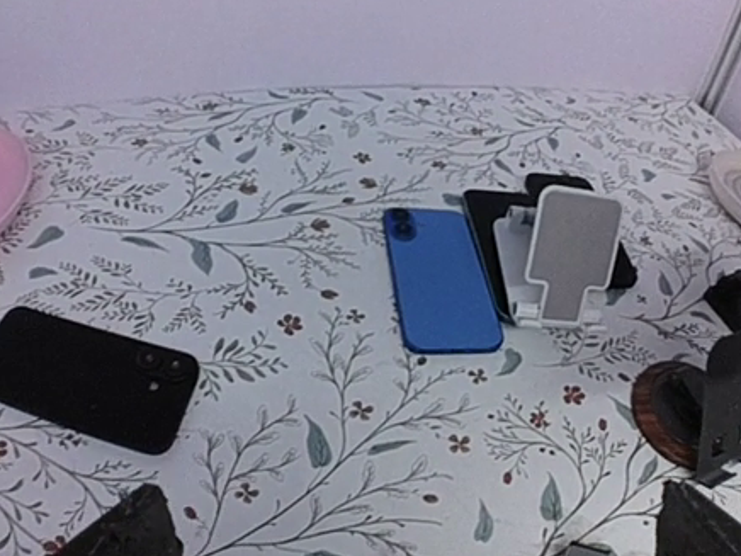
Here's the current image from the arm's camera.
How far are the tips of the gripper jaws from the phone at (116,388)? 27.9 cm
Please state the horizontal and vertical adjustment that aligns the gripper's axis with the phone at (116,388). 17.8 cm to the left, 12.8 cm down
